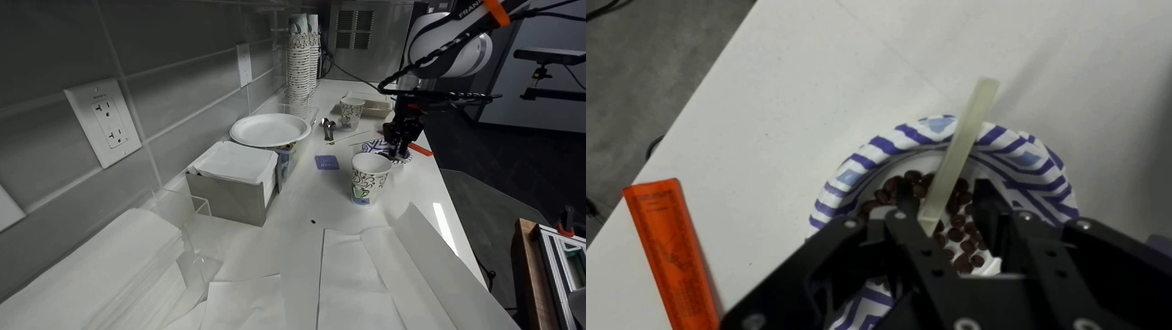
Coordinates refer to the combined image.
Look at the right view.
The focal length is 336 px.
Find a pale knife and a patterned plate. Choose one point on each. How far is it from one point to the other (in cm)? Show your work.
Pale knife: pixel (961, 142), depth ~ 16.0 cm
Patterned plate: pixel (865, 158), depth ~ 16.1 cm
Offset across the image ~ 4.6 cm
Depth offset = 16.1 - 16.0 = 0.1 cm
Total distance = sqrt(offset across the image**2 + depth offset**2) = sqrt(4.6**2 + 0.1**2) = 4.6 cm
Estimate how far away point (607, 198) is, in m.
1.072
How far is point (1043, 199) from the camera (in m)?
0.180
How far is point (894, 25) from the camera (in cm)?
18.2
